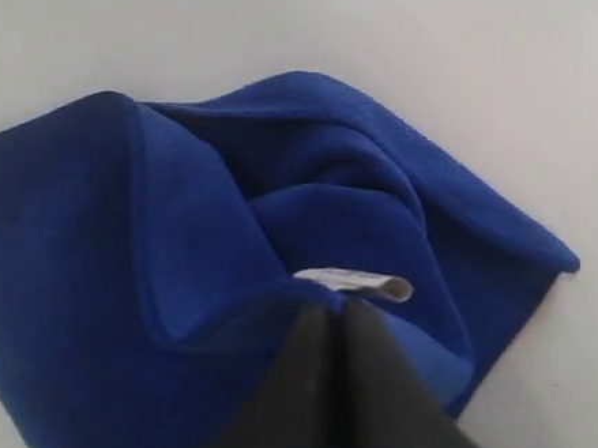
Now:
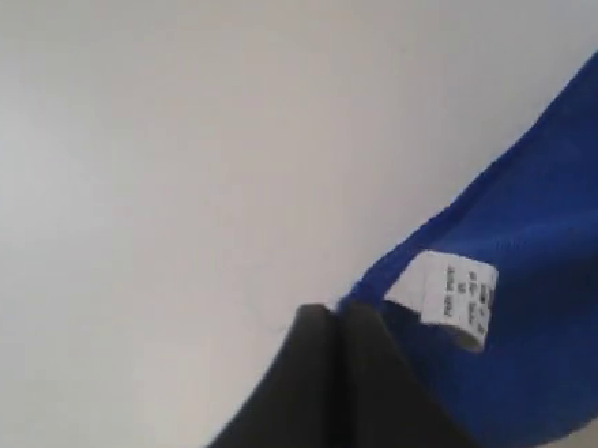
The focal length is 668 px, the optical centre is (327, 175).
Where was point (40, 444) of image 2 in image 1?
out of view
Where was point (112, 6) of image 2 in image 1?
out of view
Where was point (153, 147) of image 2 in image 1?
out of view
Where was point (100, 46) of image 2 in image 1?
out of view
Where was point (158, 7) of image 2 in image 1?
out of view
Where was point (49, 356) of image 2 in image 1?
out of view
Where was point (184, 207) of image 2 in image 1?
out of view
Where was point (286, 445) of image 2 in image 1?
on the gripper
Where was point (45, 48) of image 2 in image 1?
out of view
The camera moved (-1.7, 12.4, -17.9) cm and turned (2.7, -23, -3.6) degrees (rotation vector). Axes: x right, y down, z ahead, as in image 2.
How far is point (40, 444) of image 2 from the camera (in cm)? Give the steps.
Same point in image 1: out of view, so can't triangulate
Estimated depth ≈ 42.4 cm
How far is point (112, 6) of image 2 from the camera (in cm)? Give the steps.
Same point in image 1: out of view, so can't triangulate
Estimated depth ≈ 52.7 cm
